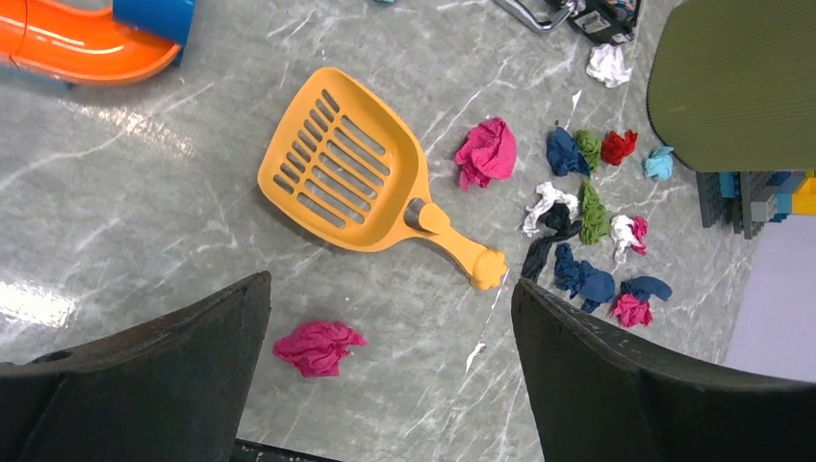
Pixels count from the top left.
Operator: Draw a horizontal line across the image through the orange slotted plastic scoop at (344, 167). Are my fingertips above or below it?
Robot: In the image, the fingertips are below the orange slotted plastic scoop at (344, 167).
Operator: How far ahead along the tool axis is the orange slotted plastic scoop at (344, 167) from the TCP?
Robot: About 6.0 in, forward only.
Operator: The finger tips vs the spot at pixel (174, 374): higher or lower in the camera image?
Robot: In the camera image, the finger tips appear higher than the spot at pixel (174, 374).
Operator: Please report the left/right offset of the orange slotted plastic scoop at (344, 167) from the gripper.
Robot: Around 1.7 in left.
